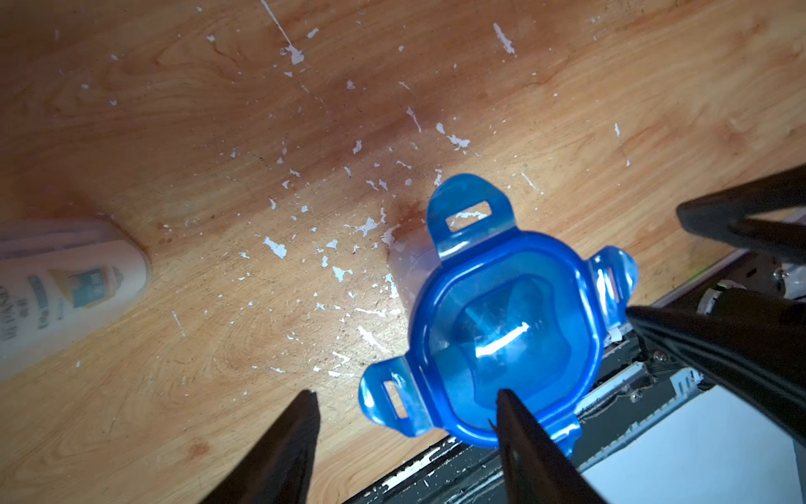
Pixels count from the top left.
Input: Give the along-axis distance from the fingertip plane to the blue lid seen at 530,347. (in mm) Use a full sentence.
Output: Along where the gripper points, the separation between its tips and the blue lid seen at 530,347 is 22 mm.
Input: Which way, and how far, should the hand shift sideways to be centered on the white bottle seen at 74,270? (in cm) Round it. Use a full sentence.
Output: Measured sideways from the fingers, the position of the white bottle seen at 74,270 is 19 cm to the left.
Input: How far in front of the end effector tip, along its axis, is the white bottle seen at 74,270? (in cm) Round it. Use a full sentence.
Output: In the gripper's forward direction, the gap from the tips to the white bottle seen at 74,270 measures 8 cm.
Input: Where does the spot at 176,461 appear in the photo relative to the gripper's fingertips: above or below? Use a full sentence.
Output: The spot at 176,461 appears below the gripper's fingertips in the photo.
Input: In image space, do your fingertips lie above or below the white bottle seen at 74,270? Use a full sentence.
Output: In the picture, the fingertips are below the white bottle seen at 74,270.
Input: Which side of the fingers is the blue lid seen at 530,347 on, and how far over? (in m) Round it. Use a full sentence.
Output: The sideways correction needed to align the end effector with the blue lid seen at 530,347 is 0.05 m to the right.
